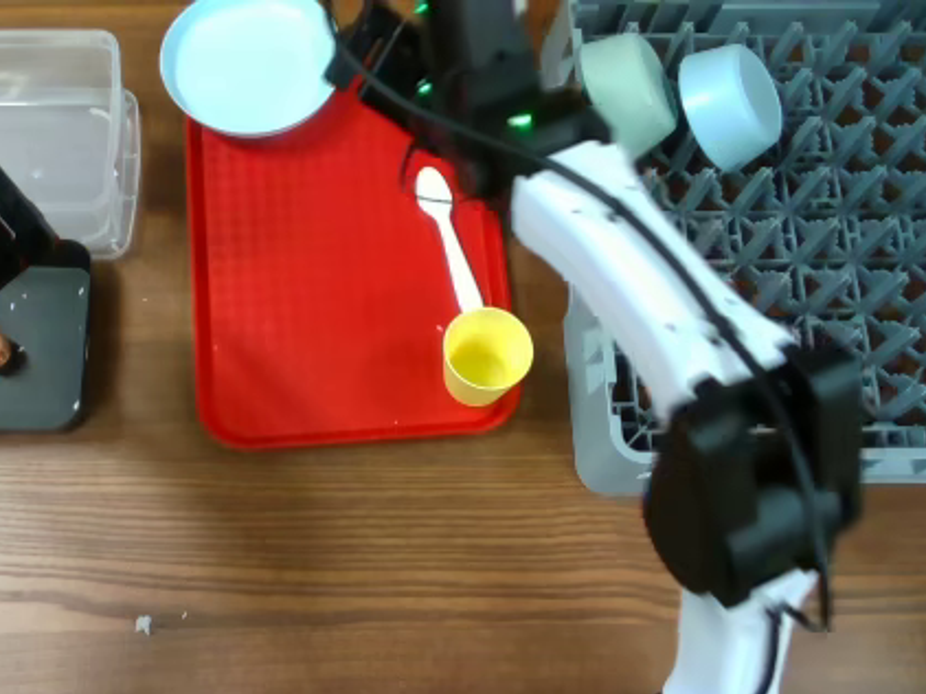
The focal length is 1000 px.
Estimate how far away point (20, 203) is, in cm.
67.8
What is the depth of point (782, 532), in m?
0.501
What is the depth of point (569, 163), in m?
0.570
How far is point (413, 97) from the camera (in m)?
0.715
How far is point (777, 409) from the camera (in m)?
0.517
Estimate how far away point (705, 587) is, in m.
0.514
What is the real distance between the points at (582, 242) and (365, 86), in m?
0.255
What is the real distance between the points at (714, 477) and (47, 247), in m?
0.454
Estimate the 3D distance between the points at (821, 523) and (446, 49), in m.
0.355
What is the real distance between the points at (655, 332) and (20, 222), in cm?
42.3
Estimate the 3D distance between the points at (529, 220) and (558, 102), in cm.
7.7
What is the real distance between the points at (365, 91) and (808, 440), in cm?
39.0
